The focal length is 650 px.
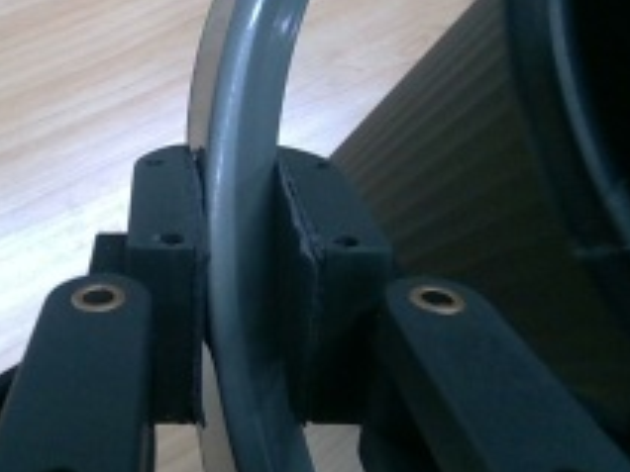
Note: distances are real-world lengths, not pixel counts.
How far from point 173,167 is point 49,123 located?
1.099ft

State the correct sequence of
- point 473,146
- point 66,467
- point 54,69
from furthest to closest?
1. point 54,69
2. point 473,146
3. point 66,467

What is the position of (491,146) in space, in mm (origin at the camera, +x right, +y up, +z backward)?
(54, 28, -214)

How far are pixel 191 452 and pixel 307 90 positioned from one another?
263 mm

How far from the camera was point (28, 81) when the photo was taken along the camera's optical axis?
389 mm

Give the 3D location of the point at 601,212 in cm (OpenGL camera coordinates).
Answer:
(6.8, 0.6, -17.1)

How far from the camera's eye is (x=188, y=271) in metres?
0.08

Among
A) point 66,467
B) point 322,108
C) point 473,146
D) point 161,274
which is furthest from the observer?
point 322,108

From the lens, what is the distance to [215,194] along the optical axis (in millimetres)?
88

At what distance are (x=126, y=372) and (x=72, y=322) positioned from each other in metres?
0.01

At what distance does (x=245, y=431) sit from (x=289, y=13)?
0.202 ft

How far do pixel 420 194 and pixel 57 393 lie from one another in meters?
0.21

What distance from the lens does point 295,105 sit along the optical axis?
0.47 m

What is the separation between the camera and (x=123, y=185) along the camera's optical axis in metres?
0.40

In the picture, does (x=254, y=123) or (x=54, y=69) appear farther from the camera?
(x=54, y=69)

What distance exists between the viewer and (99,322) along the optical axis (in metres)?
0.07

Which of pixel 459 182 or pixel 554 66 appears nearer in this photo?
pixel 554 66

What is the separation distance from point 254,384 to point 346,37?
454mm

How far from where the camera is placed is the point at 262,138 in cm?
9.3

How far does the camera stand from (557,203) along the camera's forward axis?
0.18 metres

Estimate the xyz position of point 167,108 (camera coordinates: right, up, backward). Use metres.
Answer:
(-0.100, 0.087, -0.425)

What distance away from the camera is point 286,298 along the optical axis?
0.09 meters

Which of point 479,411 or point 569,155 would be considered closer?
point 479,411
